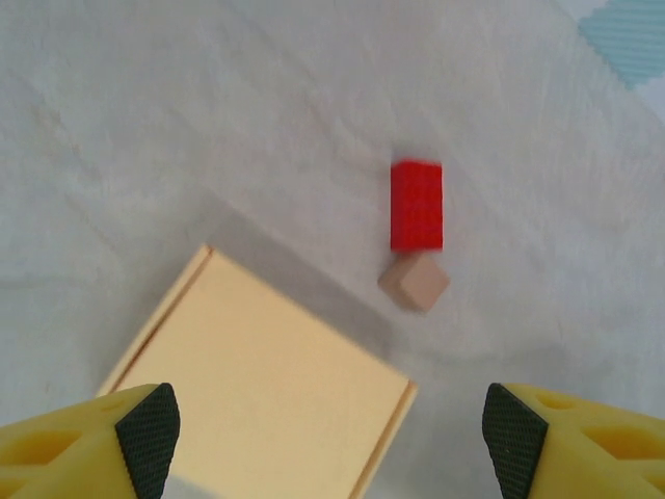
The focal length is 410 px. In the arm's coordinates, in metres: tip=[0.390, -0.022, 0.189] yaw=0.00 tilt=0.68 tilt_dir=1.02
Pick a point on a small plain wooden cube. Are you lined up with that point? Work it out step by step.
Small plain wooden cube: pixel (414, 283)
Where the gripper would land if lowered vertically: (232, 345)
Gap right in the picture ≈ 0.117 m
Gap up in the picture ≈ 0.033 m
Picture right, in the arm's axes = (cos(yaw), sin(yaw)) = (cos(0.00), sin(0.00)) = (1.000, 0.000)
Picture up, in the arm's axes = (-sin(yaw), cos(yaw)) = (0.000, 1.000)
Move = gap right × picture right + gap up × picture up = 0.117 × (1.000, 0.000) + 0.033 × (0.000, 1.000) = (0.117, 0.033) m
Goal = tip + move = (0.390, -0.022) + (0.117, 0.033) = (0.507, 0.011) m
Distance to move = √(0.117² + 0.033²) = 0.122 m
Lined up (within 0.02 m)? 0.122 ≥ 0.02, so no
